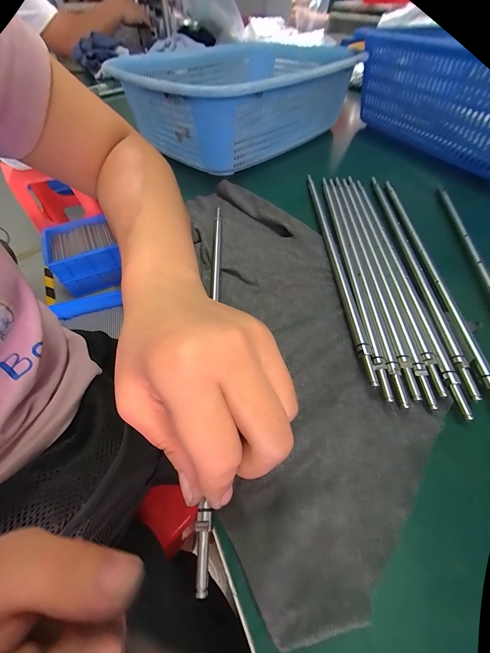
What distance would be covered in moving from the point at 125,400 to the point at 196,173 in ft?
1.074

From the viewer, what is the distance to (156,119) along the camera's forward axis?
29.8cm

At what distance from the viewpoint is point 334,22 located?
0.572 m

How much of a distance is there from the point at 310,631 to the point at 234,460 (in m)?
0.067

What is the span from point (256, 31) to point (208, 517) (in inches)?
43.16

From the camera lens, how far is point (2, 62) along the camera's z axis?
145 mm

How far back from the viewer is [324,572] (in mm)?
101

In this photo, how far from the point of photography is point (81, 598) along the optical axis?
86 millimetres

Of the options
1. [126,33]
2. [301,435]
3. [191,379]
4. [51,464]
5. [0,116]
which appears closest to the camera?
[191,379]

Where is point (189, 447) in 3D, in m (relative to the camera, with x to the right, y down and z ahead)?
(-0.020, 0.043, 0.088)

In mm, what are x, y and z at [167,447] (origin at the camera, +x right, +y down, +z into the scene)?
(-35, 54, 111)

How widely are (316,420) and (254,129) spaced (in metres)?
0.323

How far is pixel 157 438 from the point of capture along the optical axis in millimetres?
112

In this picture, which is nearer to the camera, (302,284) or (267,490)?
(267,490)

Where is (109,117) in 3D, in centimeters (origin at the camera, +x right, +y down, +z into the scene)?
(-11.3, -17.5, 20.6)

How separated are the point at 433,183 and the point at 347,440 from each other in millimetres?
364

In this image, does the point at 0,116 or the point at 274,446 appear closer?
the point at 274,446

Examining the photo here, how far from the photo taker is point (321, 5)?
26.61 inches

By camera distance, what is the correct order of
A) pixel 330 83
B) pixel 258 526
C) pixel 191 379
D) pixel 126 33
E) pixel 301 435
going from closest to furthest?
1. pixel 191 379
2. pixel 258 526
3. pixel 301 435
4. pixel 330 83
5. pixel 126 33

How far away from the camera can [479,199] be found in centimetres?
29.6

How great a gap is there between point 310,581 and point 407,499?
0.189ft

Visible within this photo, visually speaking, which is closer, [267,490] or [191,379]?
[191,379]

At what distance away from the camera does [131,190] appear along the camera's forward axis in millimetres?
189
